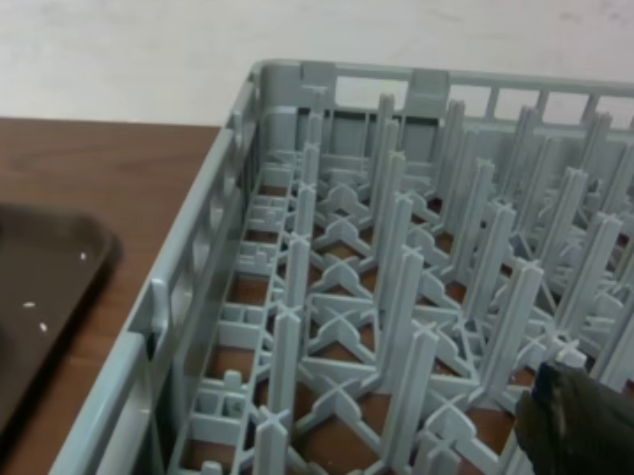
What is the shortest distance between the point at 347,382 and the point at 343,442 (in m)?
0.028

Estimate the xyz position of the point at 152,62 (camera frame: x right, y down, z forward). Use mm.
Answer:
(-170, -181, 569)

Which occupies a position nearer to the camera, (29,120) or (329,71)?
(329,71)

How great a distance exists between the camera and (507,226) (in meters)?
0.322

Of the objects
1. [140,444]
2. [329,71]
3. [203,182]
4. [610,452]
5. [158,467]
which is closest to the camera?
[610,452]

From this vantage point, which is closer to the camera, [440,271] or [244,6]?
[440,271]

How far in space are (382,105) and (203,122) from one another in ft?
0.743

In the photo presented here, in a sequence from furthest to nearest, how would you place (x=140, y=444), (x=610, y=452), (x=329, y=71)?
1. (x=329, y=71)
2. (x=140, y=444)
3. (x=610, y=452)

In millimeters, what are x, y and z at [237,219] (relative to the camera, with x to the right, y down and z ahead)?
(-55, -12, 388)

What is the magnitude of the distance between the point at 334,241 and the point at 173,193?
0.507 ft

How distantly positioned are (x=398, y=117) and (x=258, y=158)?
13.1 cm

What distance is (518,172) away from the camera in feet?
1.655

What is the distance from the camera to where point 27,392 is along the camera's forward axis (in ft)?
0.949

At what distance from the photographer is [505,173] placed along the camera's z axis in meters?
0.506

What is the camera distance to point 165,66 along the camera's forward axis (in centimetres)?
57.1

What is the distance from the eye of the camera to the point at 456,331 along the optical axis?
353 millimetres

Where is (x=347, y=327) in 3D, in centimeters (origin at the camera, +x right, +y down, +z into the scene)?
(1.6, 5.0, 33.2)

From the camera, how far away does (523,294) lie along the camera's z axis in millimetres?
282

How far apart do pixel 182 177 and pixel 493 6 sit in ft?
1.107

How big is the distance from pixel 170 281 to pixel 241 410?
91 millimetres

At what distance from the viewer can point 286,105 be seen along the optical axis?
0.509 metres

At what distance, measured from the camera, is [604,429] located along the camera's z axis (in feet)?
0.277

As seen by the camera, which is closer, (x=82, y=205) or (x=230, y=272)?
(x=230, y=272)
